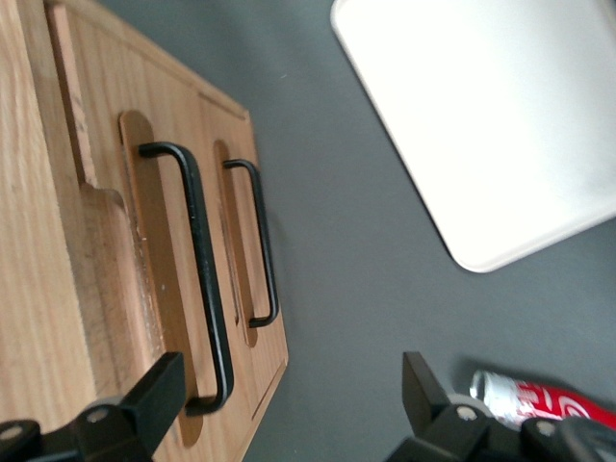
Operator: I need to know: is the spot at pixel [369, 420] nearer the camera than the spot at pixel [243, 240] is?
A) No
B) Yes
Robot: A
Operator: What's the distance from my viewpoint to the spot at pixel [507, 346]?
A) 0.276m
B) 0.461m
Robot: B
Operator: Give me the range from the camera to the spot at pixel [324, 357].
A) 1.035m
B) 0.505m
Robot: B
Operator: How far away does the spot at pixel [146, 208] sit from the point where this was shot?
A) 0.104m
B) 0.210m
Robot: B
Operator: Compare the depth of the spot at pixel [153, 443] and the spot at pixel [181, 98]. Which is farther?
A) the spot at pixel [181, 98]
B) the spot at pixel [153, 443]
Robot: A
